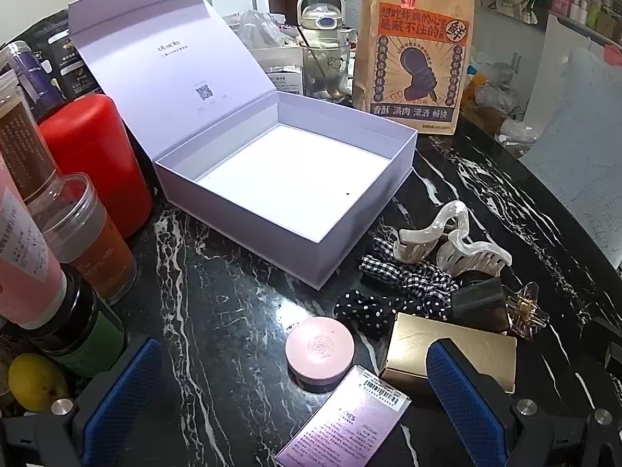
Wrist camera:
Using top-left origin pixel coordinates, which of the pink round compact or the red canister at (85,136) has the maximum vertical coordinate? the pink round compact
If a loop walks image rows from top to bottom, which of the pink round compact or the red canister does it hit first? the red canister
If the red canister slid steadily rightward across the picture while the pink round compact stayed put, would their side-to-side gap shrink at first? yes
Should the operator aim the camera further right or left to push the brown paper bag at (416,27) out of the frame sooner? left
